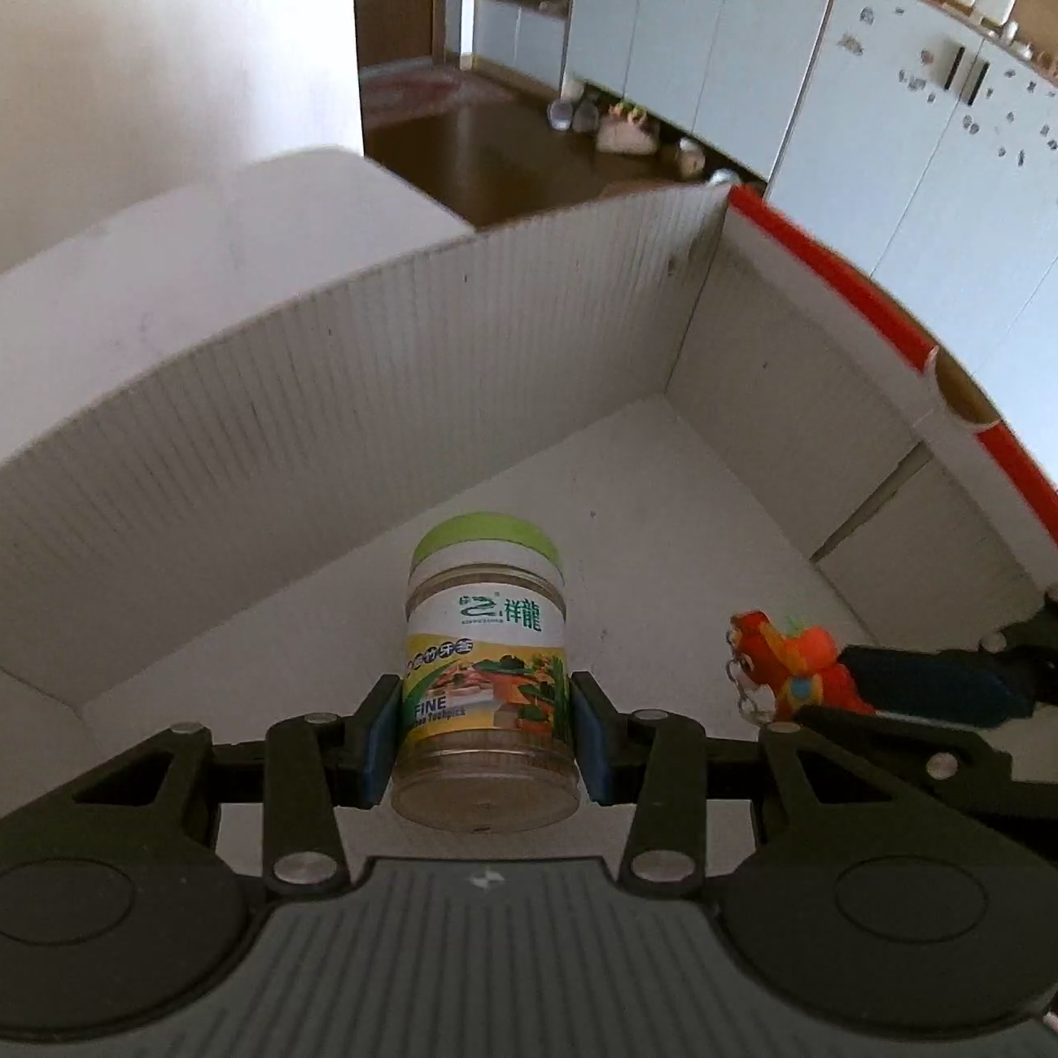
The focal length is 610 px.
the toothpick jar len (metres): 0.080
estimated width of the toothpick jar (metres): 0.037
depth of the toothpick jar (metres): 0.133
3D distance between the white-walled box located at x=297, y=391 and the toothpick jar located at x=486, y=652 (metres): 0.076
